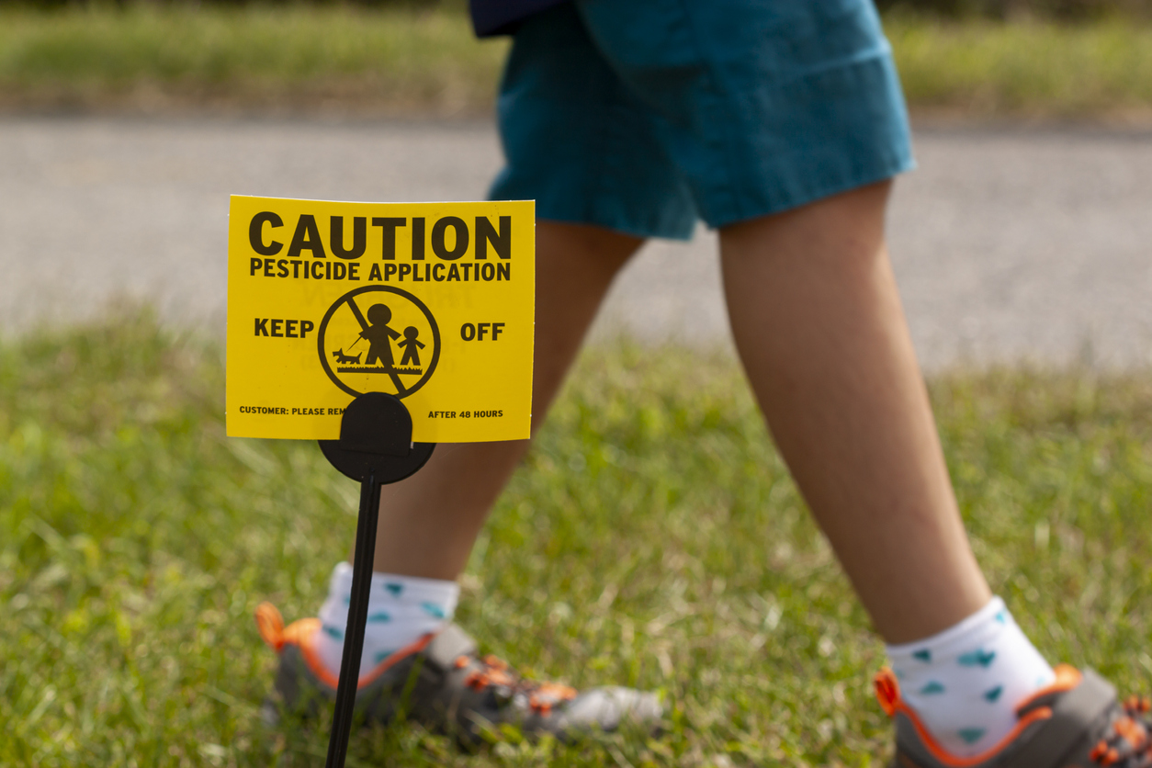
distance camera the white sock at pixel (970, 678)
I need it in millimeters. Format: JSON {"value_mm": 875}
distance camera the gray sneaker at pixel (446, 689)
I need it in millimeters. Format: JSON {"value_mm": 983}
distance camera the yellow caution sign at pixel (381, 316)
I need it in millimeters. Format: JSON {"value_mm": 693}
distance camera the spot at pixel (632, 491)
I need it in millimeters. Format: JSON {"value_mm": 1273}
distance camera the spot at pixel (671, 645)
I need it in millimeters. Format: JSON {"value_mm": 1070}
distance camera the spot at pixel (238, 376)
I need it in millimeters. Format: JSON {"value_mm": 695}
